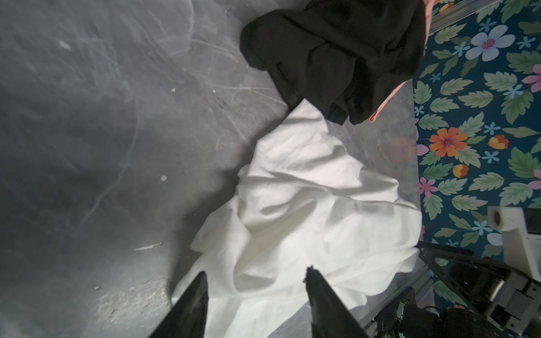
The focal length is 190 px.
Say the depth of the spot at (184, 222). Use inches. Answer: 6.4 inches from the camera.
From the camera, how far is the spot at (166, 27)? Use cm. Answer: About 16.7 centimetres from the camera.
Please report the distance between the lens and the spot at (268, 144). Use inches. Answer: The spot at (268, 144) sits about 8.4 inches away.
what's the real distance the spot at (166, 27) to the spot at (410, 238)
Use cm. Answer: approx 34.5 centimetres
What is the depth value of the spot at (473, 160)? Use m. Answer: About 0.593 metres from the camera.
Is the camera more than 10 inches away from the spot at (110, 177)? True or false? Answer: false
